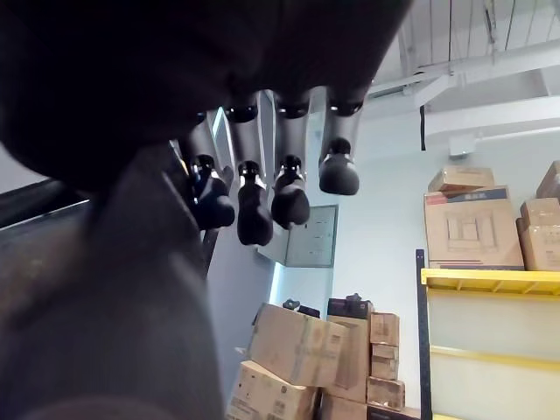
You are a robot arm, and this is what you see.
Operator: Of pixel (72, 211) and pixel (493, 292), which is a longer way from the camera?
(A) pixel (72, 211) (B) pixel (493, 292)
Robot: B
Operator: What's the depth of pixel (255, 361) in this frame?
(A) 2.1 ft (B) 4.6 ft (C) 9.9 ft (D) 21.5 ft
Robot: B
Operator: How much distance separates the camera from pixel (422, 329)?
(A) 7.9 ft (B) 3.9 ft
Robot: B
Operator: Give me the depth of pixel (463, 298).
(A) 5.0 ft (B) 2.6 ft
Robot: A
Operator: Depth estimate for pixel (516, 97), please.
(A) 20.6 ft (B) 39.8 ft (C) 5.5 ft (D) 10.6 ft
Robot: C
